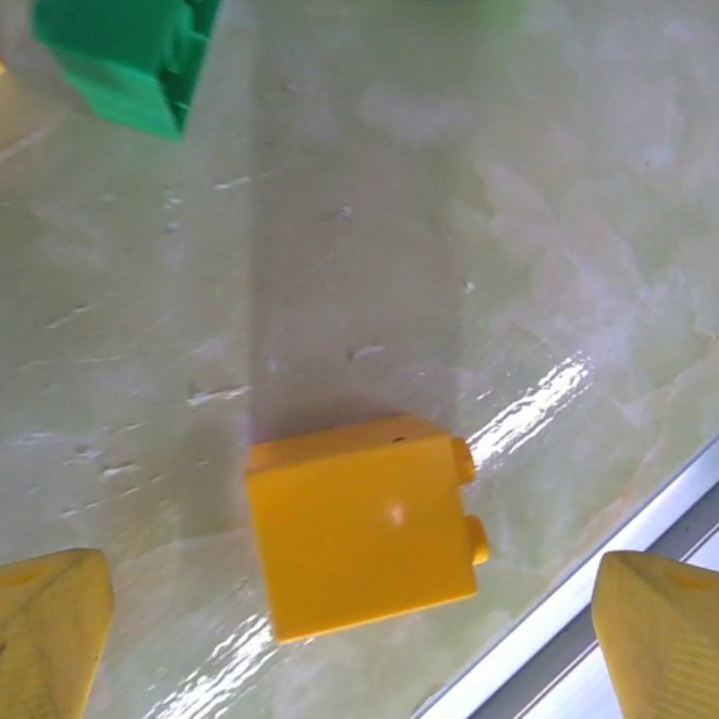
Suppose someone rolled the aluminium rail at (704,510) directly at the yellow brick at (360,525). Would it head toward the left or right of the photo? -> left
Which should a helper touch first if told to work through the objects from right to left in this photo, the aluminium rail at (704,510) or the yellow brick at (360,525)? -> the aluminium rail
